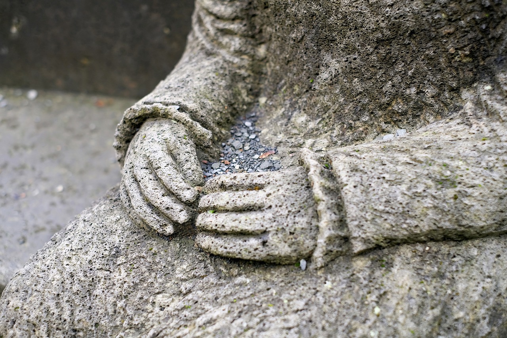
Question: At what distance from the camera does the sculpture's left hand near (258, 216) appear? Answer in centimetres. Round it.
Answer: 80

Question: How far into the scene is the sculpture's right hand near (161, 175), counting from the camera? Answer in centimetres. Round it.
Answer: 88

Question: Is the point at (271, 47) less than 40 cm from the camera? (Y/N)
Answer: N.

Question: Give me the range from the camera to the point at (463, 223). Answer in centimetres. Round it.
Answer: 78

Question: Tell me the distance from the viewpoint to the point at (387, 17). Answer in centimetres. Round it.
Answer: 88

Question: Work out how far the point at (349, 213) is from the camera's viewpoint. Answer in centimetres. Round it.
Answer: 78

Question: What's the 3D distance the sculpture's left hand near (258, 216) to the sculpture's right hand near (161, 175)? Answer in centimetres. Round it.
Answer: 16

